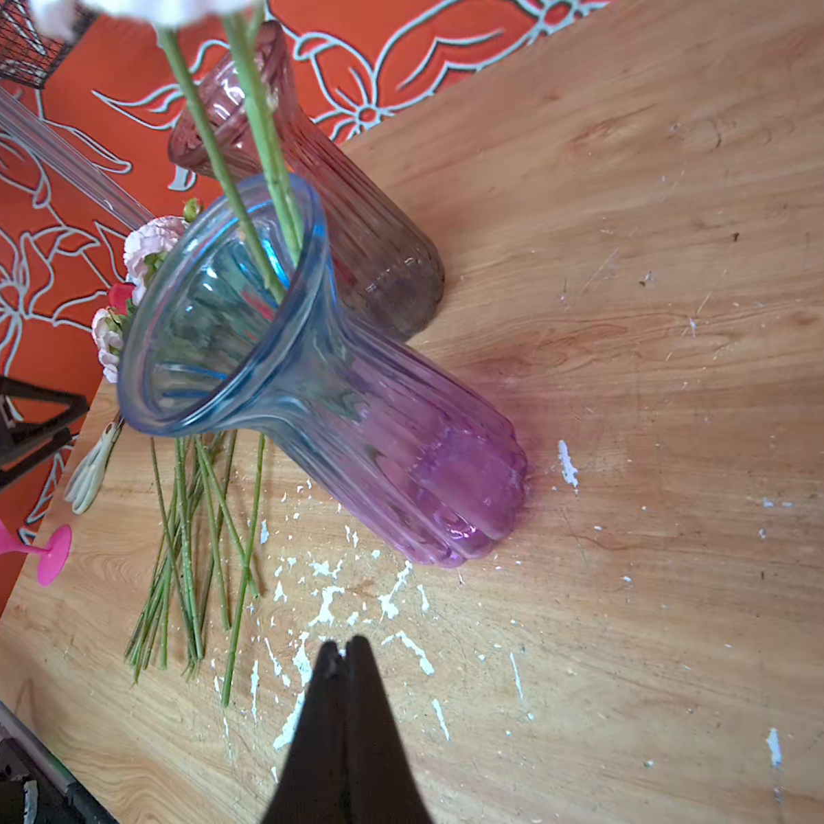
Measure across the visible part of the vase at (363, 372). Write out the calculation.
Real size ≈ 20.7 cm
Opposite edges: (156, 274), (520, 447)
Apparent size = √((520 - 156)² + (447 - 274)²) = 403 px
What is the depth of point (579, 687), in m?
0.23
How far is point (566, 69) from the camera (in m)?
0.42
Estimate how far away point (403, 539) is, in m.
0.26
